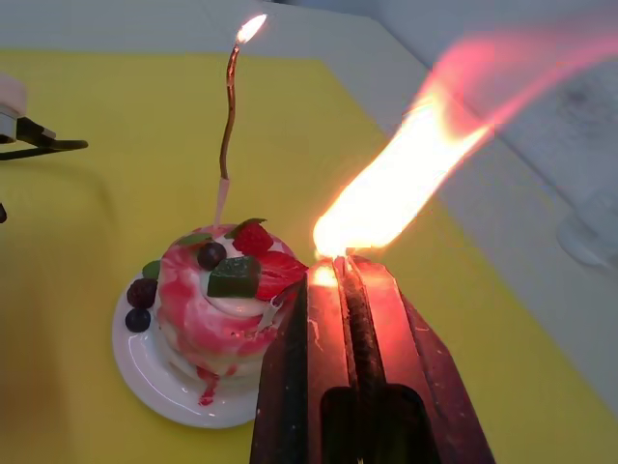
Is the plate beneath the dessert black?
No, it's white.
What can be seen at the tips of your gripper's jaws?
Something is burning at the tips with a large, bright flame.
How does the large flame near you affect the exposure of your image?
The flame is so bright that its centre is washed out to white.
Quick one: depth of the spot at <420, 329>? Use mm. Digits only.
70
In the actual world, the spot at <359, 320> is how far from the spot at <524, 209>? Use mm. Digits only.
513
